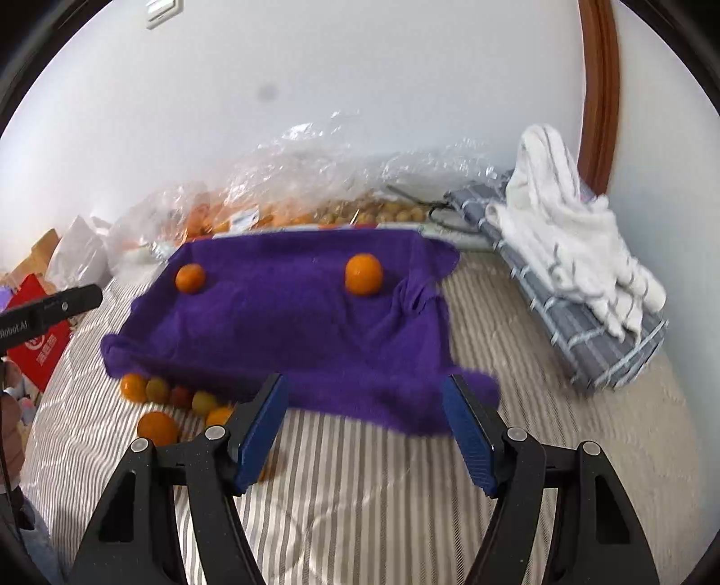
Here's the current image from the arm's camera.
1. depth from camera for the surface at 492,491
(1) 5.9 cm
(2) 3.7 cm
1
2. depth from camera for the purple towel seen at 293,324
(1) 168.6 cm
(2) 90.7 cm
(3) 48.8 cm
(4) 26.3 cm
4
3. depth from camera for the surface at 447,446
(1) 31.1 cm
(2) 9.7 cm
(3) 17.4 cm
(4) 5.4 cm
3
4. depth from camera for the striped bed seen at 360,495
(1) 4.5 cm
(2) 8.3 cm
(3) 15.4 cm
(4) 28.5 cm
3
